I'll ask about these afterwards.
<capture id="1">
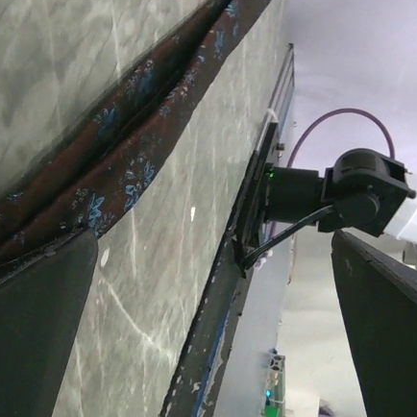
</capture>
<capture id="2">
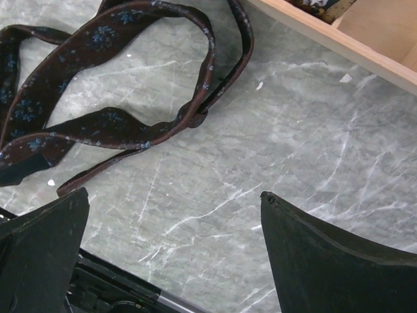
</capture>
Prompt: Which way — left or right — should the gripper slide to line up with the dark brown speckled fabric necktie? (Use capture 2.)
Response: Left

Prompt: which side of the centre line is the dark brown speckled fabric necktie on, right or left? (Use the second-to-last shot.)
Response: Left

